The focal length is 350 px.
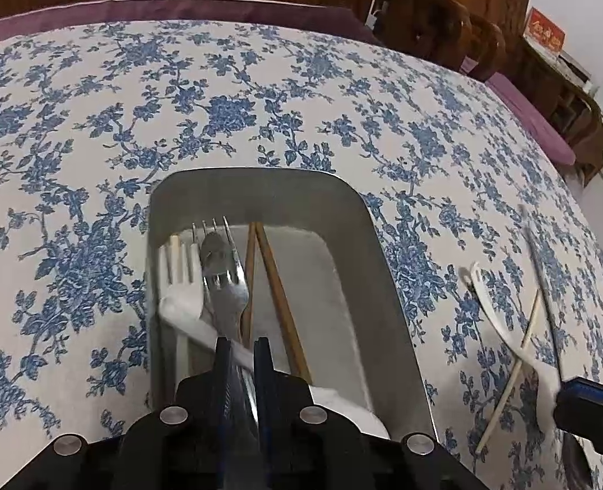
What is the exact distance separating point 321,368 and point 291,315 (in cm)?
3.6

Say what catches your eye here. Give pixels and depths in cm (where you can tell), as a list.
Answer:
- white plastic fork (180, 273): 14.6 cm
- metal fork (230, 273)
- metal tray (354, 248): 21.5 cm
- smiley steel spoon (213, 249)

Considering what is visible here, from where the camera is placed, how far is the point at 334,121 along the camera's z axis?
343mm

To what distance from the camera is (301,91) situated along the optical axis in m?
0.365

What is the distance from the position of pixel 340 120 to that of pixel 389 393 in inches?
10.80

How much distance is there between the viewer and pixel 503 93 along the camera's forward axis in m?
0.968

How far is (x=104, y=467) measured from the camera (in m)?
0.058

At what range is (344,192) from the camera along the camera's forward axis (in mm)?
210

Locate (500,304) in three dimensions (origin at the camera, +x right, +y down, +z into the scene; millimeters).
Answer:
(181, 49, 270)

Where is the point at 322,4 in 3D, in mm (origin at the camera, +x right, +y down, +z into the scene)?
(108, -820, 977)

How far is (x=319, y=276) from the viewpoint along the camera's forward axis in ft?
0.750

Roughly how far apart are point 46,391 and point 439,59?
895 mm

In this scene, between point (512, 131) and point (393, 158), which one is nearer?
point (393, 158)

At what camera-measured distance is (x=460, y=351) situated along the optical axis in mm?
230

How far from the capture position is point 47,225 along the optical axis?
0.627ft

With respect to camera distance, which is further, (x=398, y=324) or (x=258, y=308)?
(x=258, y=308)

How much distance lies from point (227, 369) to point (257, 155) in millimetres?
215
